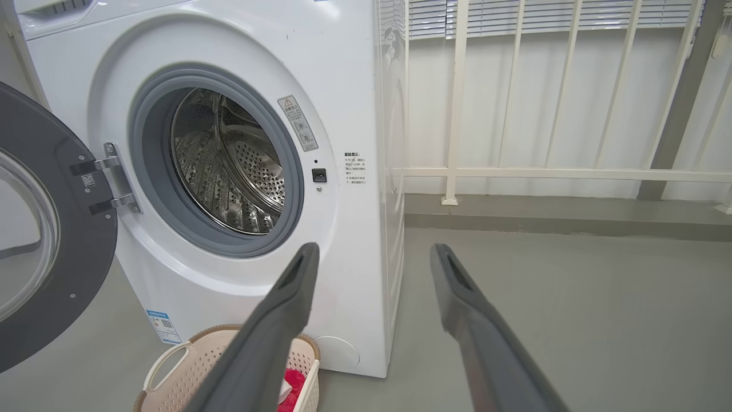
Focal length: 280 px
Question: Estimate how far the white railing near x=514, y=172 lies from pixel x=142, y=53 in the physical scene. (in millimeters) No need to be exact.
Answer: around 1339 millimeters

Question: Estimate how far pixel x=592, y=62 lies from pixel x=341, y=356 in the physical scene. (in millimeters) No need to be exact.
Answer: around 1464 millimeters

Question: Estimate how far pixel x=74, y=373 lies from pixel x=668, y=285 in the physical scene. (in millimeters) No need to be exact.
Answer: around 1753 millimeters

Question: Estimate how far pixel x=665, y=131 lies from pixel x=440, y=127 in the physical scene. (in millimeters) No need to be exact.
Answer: around 919 millimeters

